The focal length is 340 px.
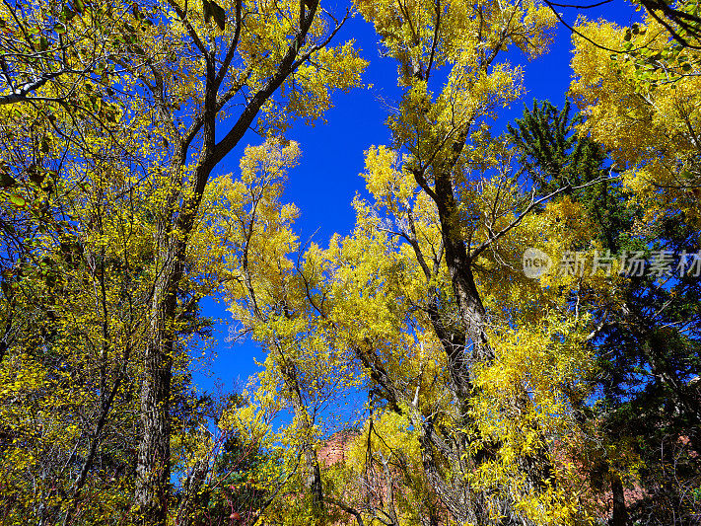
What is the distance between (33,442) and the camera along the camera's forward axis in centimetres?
411

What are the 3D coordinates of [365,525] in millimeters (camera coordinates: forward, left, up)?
(8284, -354, -6311)

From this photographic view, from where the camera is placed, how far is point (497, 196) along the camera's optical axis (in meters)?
6.52

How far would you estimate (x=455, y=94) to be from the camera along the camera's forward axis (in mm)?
6180

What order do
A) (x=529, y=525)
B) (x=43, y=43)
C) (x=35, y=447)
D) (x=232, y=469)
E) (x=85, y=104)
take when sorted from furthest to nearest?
(x=529, y=525) > (x=35, y=447) > (x=232, y=469) > (x=85, y=104) > (x=43, y=43)

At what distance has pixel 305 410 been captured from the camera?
7.38 metres

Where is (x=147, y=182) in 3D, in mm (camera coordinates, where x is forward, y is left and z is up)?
(4248, 2522, 1003)

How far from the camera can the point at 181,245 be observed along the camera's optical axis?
4415mm

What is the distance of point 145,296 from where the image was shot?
4.02 meters

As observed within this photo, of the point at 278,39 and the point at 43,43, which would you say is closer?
the point at 43,43

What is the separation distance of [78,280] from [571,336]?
7454 mm

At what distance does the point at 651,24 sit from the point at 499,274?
6.96 m

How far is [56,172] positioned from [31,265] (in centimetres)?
86

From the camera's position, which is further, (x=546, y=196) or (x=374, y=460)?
(x=374, y=460)

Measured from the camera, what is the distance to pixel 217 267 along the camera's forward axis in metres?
7.25

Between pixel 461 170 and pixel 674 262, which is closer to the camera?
pixel 461 170

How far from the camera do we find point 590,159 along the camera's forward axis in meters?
11.9

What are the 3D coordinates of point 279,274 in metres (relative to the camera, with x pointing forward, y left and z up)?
(11.97, 2.48, -0.41)

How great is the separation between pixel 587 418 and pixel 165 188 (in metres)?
9.24

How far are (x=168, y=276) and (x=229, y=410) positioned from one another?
10.6 feet

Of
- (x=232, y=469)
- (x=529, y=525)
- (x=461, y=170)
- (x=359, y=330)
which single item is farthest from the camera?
(x=359, y=330)

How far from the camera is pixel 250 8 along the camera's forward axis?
5.29 m

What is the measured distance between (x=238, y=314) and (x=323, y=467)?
584cm
